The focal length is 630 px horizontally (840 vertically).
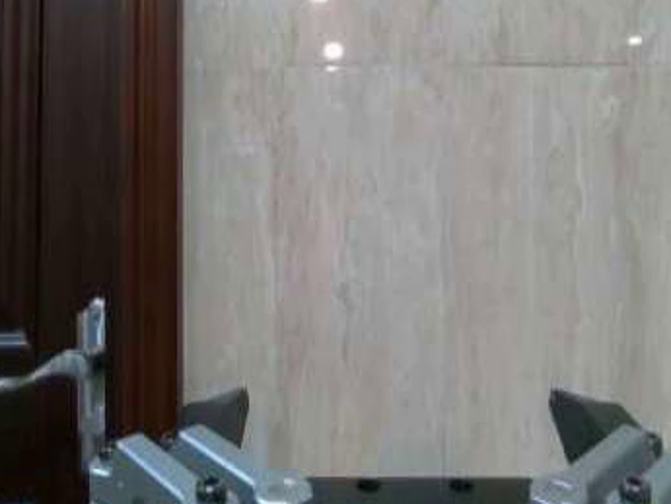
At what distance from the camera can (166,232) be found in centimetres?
57.8

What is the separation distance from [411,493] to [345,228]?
1.488 feet

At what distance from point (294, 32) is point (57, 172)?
298 millimetres

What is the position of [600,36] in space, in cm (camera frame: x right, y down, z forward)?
(25.3, -15.5, 58.1)

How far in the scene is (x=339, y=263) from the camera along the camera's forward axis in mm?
592

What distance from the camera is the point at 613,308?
0.58 metres

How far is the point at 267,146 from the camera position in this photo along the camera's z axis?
1.949 feet

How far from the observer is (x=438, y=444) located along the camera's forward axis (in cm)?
59.0

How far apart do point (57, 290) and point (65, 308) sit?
0.02 m

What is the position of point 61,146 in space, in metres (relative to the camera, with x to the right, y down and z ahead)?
(-0.297, -0.087, 0.698)

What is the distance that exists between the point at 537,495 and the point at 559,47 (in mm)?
516

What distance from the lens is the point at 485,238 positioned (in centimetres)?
58.6

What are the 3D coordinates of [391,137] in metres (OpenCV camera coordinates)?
(0.054, -0.082, 0.589)

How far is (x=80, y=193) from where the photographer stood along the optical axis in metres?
0.70

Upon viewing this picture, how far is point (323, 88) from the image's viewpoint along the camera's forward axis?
59.1 cm

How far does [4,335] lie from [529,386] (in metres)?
0.55

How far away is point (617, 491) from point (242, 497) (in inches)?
3.22

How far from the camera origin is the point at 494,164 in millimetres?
586
